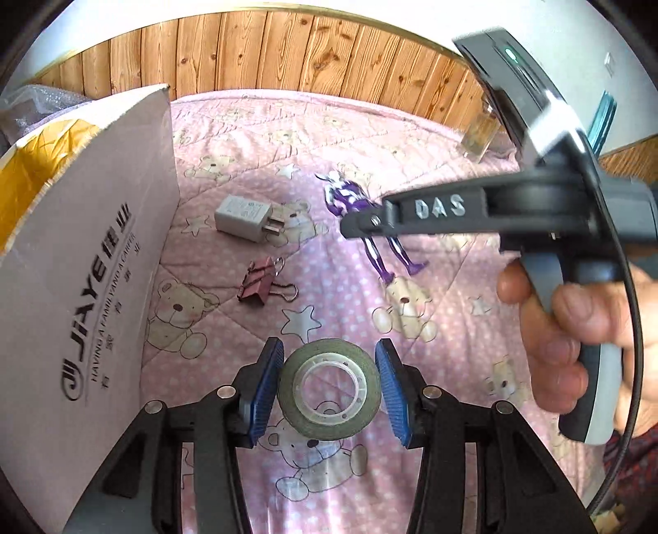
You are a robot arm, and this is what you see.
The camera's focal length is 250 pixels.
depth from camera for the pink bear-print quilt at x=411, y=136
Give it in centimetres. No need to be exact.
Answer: 45
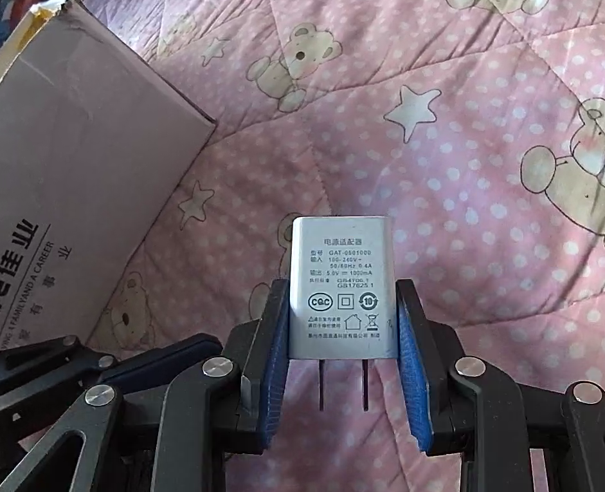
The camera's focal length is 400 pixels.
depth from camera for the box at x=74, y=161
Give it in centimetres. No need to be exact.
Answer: 17
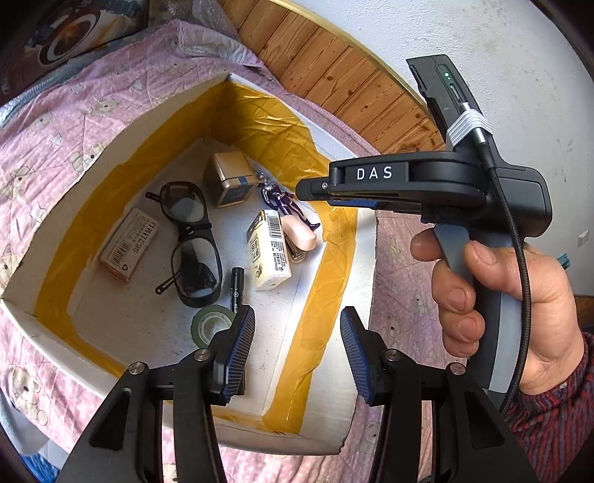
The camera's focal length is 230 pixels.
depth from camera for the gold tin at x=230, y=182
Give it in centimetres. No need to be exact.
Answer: 24
